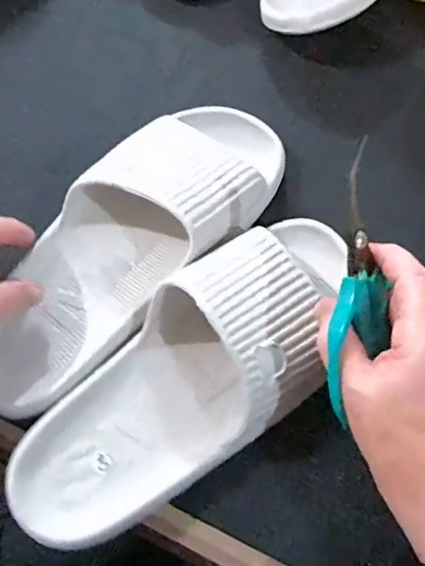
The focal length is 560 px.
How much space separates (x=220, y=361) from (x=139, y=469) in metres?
0.080

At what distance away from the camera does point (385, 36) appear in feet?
1.510

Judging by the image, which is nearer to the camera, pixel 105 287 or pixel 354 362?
pixel 354 362

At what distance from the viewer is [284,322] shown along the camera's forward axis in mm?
325

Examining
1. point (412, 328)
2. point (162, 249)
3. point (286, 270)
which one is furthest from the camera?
point (162, 249)

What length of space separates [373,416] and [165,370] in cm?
13.6

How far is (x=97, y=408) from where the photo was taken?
1.140 ft

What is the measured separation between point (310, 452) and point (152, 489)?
99 millimetres

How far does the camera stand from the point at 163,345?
0.356 m

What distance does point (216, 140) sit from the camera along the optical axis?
394 mm

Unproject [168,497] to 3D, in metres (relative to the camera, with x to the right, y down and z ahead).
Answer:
(-0.026, 0.127, 0.333)

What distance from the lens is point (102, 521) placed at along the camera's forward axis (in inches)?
12.89

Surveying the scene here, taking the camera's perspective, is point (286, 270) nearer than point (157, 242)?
Yes

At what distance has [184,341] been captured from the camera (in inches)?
14.00

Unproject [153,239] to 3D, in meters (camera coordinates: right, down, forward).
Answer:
(-0.040, -0.030, 0.388)

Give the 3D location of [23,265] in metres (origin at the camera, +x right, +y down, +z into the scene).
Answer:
(-0.121, -0.011, 0.372)

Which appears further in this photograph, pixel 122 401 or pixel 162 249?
pixel 162 249

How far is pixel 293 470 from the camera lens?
0.347 metres

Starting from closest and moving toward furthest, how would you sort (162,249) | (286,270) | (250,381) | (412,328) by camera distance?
1. (412,328)
2. (250,381)
3. (286,270)
4. (162,249)

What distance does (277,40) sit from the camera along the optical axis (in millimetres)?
462

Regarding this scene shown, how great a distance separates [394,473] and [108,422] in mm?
171

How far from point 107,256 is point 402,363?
20.5 cm

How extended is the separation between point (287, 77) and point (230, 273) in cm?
22.4
